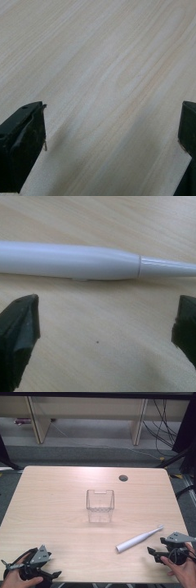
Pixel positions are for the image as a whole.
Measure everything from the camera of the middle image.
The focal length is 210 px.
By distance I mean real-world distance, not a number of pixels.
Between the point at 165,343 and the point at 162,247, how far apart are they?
0.265 ft

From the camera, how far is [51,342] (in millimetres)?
138

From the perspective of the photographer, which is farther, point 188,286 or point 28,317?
point 188,286

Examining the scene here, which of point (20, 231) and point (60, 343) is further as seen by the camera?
point (20, 231)

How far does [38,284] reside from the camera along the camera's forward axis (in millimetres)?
160

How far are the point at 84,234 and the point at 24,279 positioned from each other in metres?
0.07

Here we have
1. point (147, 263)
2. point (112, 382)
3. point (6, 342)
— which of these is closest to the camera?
point (6, 342)

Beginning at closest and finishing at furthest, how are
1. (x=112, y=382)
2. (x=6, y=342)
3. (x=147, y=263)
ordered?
(x=6, y=342)
(x=112, y=382)
(x=147, y=263)

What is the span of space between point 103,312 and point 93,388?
0.163 feet

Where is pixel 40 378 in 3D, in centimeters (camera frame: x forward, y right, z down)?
(12.6, -3.6, 5.2)

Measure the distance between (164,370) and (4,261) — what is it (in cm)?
13.4

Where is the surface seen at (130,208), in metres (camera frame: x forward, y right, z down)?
(0.199, 0.030, -0.082)

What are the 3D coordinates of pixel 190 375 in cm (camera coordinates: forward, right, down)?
(12.6, 5.5, 4.9)

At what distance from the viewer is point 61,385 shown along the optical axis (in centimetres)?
12.4

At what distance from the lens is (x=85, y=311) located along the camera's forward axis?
0.15 m

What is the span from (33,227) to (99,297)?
97 millimetres

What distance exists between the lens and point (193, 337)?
85mm

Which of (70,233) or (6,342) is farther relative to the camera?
(70,233)

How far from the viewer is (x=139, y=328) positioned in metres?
0.14

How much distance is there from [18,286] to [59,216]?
0.08 meters

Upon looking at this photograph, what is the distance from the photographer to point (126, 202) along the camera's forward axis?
0.20m

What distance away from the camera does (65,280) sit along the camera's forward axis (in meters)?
0.16

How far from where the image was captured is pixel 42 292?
0.513ft
